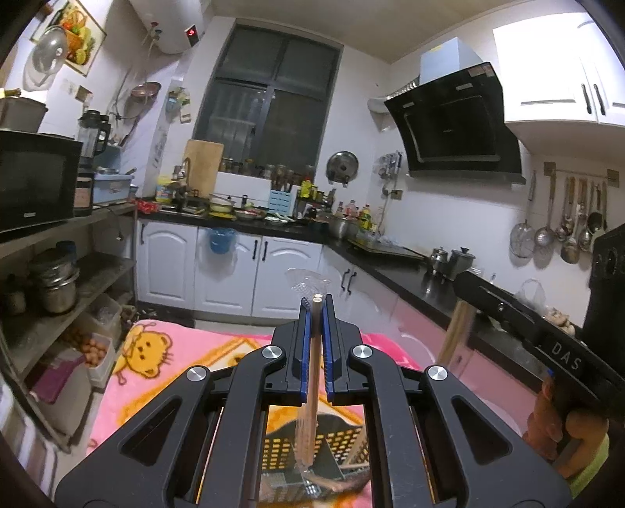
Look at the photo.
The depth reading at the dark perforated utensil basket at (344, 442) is 0.27 m.
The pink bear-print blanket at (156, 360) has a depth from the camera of 0.43 m.
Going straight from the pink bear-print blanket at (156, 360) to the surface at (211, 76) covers 2.20 m.
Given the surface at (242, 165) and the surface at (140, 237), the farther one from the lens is the surface at (242, 165).
